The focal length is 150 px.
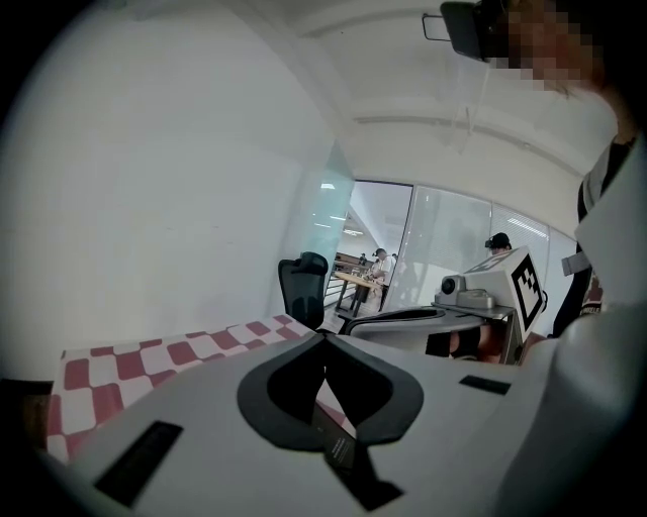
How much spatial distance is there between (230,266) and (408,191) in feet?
7.03

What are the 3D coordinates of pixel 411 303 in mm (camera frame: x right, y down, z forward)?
(1092, 505, 1707)

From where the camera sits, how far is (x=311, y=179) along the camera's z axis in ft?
4.39

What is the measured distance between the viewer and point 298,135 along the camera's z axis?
40.82 inches

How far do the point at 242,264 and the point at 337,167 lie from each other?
1.46 metres

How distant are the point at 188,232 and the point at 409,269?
2.07 m

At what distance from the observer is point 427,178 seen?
4.926ft

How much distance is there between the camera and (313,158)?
126.2 centimetres

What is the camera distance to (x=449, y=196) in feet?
4.76

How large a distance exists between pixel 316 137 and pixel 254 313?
66.60 inches

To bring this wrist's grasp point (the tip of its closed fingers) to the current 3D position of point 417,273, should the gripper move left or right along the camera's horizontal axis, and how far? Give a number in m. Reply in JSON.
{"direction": "right", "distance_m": 1.119}

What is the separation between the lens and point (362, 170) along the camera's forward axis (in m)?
1.78

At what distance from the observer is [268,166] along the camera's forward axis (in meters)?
0.93

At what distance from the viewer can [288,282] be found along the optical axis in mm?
1019

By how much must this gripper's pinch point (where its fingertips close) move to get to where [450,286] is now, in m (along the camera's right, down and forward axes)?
(0.141, -0.026, 0.039)

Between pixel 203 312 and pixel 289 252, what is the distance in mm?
835

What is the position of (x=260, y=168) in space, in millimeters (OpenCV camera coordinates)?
(-423, -637, 891)

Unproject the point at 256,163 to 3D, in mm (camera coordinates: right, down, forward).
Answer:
(-439, -655, 855)

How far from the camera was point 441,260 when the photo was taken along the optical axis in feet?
5.09

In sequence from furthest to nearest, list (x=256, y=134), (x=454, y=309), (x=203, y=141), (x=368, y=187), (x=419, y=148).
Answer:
(x=368, y=187), (x=419, y=148), (x=256, y=134), (x=203, y=141), (x=454, y=309)

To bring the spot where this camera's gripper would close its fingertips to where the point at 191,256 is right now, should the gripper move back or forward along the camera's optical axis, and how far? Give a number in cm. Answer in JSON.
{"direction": "forward", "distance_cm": 58.8}

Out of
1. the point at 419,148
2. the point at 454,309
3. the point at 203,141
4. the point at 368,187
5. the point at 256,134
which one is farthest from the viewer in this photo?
the point at 368,187

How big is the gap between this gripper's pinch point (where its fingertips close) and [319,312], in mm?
1230

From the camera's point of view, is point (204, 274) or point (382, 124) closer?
point (204, 274)

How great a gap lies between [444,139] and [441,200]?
817 mm

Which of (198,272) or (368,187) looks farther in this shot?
(368,187)

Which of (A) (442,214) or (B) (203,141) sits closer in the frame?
(B) (203,141)
